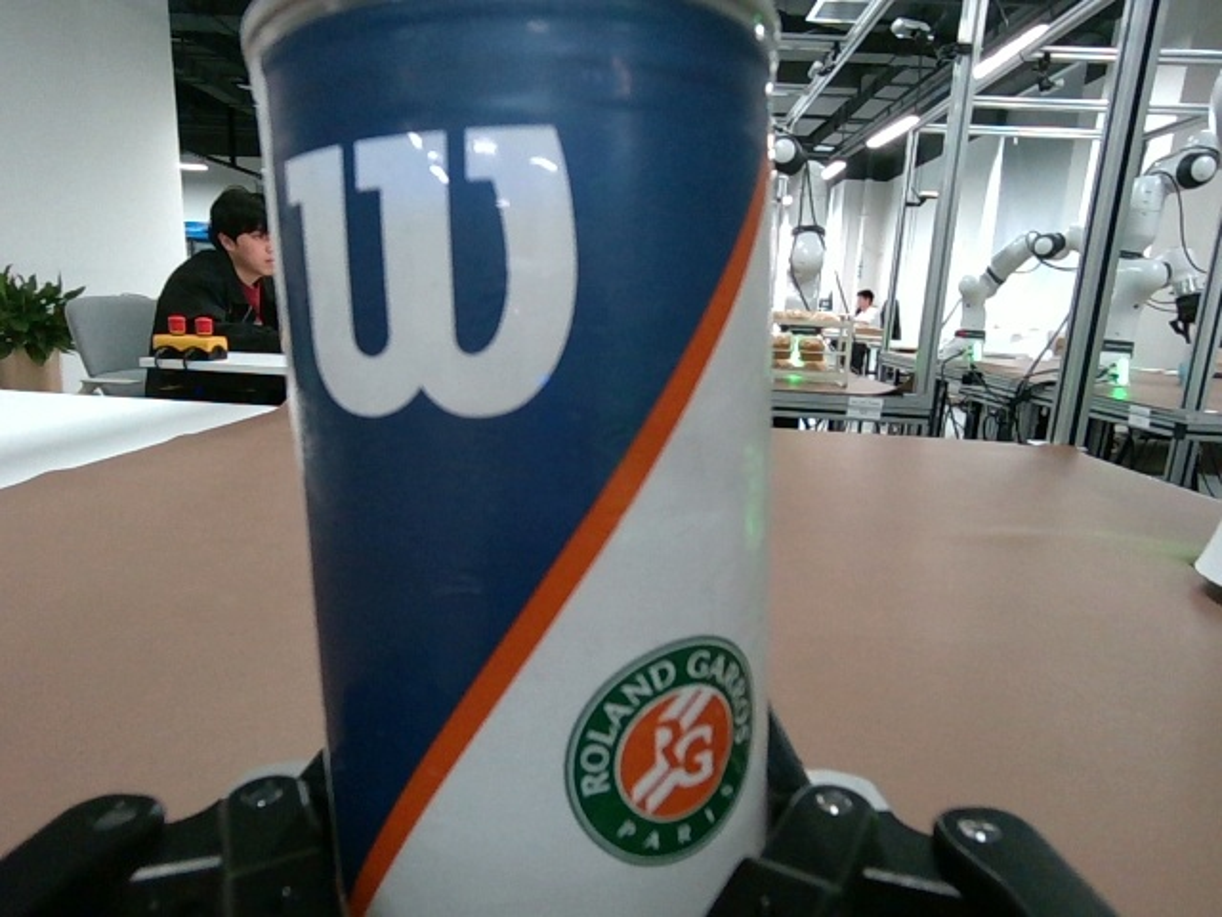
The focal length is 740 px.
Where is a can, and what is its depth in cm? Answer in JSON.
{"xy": [520, 186], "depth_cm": 7.7}
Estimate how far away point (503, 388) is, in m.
0.08
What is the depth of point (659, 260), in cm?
8.2
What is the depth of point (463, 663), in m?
0.09
